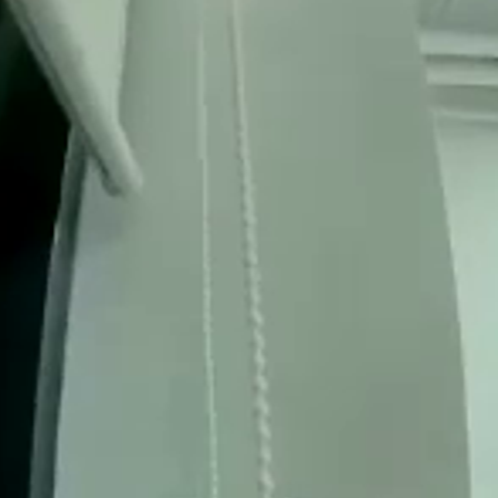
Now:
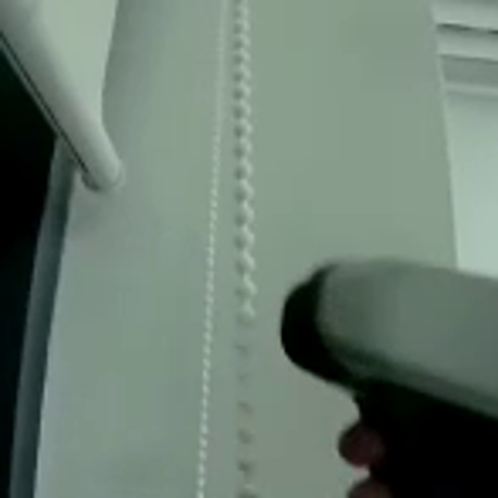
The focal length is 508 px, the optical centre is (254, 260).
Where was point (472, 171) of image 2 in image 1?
[471, 195]
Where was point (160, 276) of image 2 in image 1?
[160, 369]
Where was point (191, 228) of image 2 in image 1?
[189, 319]
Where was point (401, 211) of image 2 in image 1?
[401, 292]
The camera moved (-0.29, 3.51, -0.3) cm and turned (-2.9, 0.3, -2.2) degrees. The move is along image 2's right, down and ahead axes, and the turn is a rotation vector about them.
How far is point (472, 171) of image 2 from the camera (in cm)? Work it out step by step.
Match in image 1: (471, 195)
Lens distortion: too large to triangulate
Depth by eye: about 205.8 cm
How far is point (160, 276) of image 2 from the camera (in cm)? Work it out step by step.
Match in image 1: (160, 369)
Lens distortion: small
Corrected for the turn = (160, 369) rotated by (2.9, -0.3, 2.2) degrees = (155, 339)
Shift in y = 339 - 276 = 63 px
Pixels from centre = 339 - 260 = 79 px
Depth = (focal length * move down - pixels from centre * move ahead) / shift = (508 * 3.51 - 79 * (-0.3)) / 63 = (1783.08 - (-23.7)) / 63 = 1806.78 / 63 = 28.7 cm
